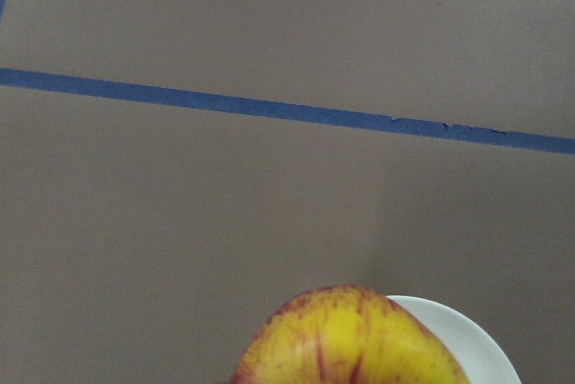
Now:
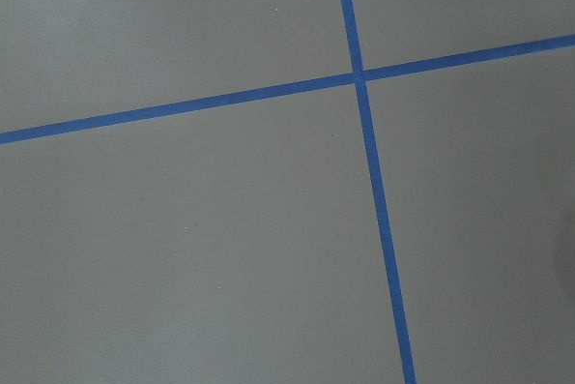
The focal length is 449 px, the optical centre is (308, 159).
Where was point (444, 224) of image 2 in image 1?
[10, 353]
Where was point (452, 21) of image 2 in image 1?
[146, 36]
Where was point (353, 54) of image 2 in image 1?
out of view
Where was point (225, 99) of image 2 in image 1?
out of view
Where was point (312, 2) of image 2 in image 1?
out of view
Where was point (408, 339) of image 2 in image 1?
out of view
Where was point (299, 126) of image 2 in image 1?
out of view
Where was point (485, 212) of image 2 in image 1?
[87, 349]
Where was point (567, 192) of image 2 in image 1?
[233, 350]
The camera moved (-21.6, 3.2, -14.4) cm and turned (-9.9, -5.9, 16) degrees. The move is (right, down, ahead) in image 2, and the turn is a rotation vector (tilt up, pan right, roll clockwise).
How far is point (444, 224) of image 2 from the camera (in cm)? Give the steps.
In image 1: (10, 353)
Lens distortion: small
Corrected for the turn = (10, 353) rotated by (9.9, 5.9, -16) degrees = (135, 318)
Parallax in x = 135 − 444 = -309 px
Pixels from centre = 135 − 308 = -173 px
Depth = (focal length × move right − pixels from centre × move ahead) / parallax = (449 × (-21.6) − (-173) × (-14.4)) / (-309) = (-9698.4 − 2491.2) / (-309) = -12189.6 / (-309) = 39.4 cm
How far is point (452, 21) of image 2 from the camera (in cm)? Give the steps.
In image 1: (146, 36)
Lens distortion: small
Corrected for the turn = (146, 36) rotated by (9.9, 5.9, -16) degrees = (150, 0)
Parallax in x = 150 − 452 = -302 px
Pixels from centre = 150 − 308 = -158 px
Depth = (focal length × move right − pixels from centre × move ahead) / parallax = (449 × (-21.6) − (-158) × (-14.4)) / (-302) = (-9698.4 − 2275.2) / (-302) = -11973.6 / (-302) = 39.6 cm
